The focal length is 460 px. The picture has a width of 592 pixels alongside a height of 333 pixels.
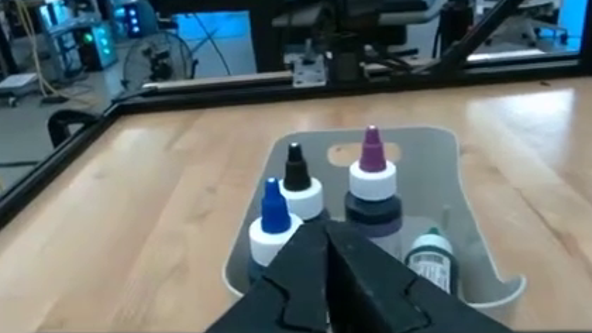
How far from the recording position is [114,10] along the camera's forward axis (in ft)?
15.139

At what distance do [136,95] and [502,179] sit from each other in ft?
1.876

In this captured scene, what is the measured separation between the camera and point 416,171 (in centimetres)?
37.0

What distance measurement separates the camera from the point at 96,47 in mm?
4551

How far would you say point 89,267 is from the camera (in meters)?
0.374

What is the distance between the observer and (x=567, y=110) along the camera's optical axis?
0.571 m

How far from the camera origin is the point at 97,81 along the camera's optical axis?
14.098ft

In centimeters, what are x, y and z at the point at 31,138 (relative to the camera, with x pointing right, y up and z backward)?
(-185.5, 19.2, -310.9)

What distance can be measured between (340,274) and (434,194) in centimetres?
29.7

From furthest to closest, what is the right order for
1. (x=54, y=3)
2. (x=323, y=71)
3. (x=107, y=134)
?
(x=54, y=3)
(x=323, y=71)
(x=107, y=134)

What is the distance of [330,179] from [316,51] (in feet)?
1.480

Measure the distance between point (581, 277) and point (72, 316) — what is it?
35.5cm

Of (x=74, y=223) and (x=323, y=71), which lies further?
(x=323, y=71)

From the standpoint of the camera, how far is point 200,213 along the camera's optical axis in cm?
43.4

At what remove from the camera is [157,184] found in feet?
1.634

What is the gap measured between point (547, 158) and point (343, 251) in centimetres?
45.2

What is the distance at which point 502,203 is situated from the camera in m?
0.402

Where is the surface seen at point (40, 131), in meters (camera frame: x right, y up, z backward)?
(-1.852, 0.249, -3.209)

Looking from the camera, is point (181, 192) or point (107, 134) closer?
point (181, 192)

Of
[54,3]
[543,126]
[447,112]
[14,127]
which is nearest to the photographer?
[543,126]

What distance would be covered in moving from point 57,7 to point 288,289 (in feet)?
16.931

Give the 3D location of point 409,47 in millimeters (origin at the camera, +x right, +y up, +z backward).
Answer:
(231, 244, -940)

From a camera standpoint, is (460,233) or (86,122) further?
(86,122)
